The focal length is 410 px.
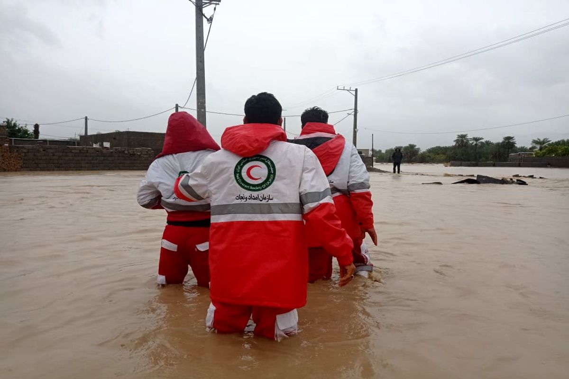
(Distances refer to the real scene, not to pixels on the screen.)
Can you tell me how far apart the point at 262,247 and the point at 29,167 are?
2491 cm

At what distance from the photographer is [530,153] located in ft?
214

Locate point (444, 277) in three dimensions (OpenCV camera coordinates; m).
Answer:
(1.55, 0.85, 4.01)

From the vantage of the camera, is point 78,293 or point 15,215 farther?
point 15,215

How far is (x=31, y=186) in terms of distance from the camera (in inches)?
516

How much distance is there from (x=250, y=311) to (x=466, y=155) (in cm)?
7765

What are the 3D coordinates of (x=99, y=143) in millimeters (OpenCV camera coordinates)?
(-14779, -3661, 33062)

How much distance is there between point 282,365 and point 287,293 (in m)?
0.39

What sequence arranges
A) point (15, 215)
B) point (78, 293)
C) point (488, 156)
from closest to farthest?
point (78, 293) → point (15, 215) → point (488, 156)

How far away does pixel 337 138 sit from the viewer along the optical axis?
12.4ft

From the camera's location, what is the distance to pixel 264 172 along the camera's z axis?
2457mm

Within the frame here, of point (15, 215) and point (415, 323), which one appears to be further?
point (15, 215)

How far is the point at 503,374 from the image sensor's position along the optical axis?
221 centimetres

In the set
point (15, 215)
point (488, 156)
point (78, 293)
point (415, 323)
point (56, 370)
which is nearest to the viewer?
point (56, 370)

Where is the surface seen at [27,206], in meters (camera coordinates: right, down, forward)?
(-5.15, 0.35, 8.27)

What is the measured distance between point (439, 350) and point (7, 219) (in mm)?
7006

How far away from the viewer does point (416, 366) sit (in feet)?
7.54

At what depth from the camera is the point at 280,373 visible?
2197 mm

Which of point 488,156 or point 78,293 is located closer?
point 78,293

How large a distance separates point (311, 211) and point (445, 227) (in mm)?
5035

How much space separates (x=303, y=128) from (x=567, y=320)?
2.56m

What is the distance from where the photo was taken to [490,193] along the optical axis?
12805 millimetres

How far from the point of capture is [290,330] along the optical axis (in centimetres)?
257
